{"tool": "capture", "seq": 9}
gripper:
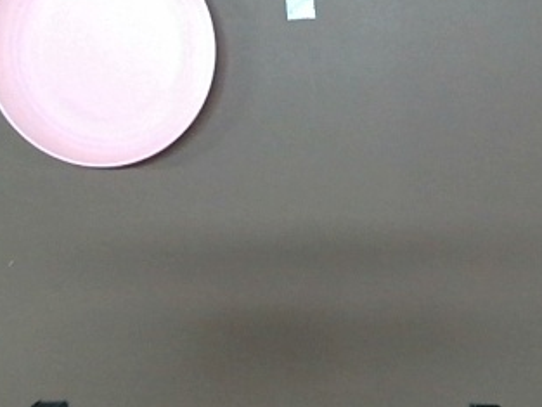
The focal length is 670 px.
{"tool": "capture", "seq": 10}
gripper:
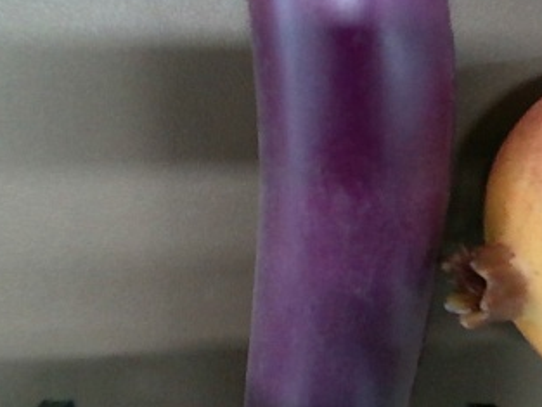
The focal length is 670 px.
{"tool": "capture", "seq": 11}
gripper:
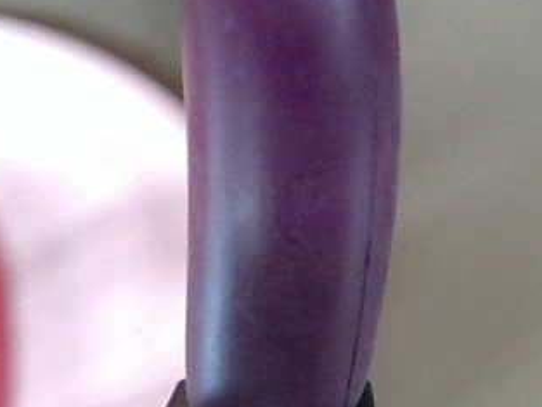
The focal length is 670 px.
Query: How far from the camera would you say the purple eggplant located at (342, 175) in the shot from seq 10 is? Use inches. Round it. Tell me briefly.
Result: It's about 5 inches away.
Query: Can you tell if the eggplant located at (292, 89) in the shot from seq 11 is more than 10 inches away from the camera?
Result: No
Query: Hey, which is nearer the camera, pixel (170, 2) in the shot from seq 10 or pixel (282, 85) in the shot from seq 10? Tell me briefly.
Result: That would be pixel (282, 85) in the shot from seq 10.
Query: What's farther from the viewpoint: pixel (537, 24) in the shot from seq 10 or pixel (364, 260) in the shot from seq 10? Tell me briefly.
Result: pixel (537, 24) in the shot from seq 10
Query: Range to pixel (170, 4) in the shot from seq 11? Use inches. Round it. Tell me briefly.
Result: 8 inches, roughly.
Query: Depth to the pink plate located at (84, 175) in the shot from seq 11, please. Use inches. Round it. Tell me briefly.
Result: The depth is 9 inches.
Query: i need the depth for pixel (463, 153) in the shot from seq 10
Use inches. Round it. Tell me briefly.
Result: It's 6 inches away.
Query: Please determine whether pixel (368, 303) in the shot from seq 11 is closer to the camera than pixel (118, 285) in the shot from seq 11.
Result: Yes
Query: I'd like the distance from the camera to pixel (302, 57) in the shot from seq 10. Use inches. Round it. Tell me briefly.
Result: The camera is 5 inches from pixel (302, 57) in the shot from seq 10.
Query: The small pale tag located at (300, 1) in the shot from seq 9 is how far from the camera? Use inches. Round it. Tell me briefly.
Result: Maybe 22 inches.
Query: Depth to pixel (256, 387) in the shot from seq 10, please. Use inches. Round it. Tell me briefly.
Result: I'd estimate 6 inches.
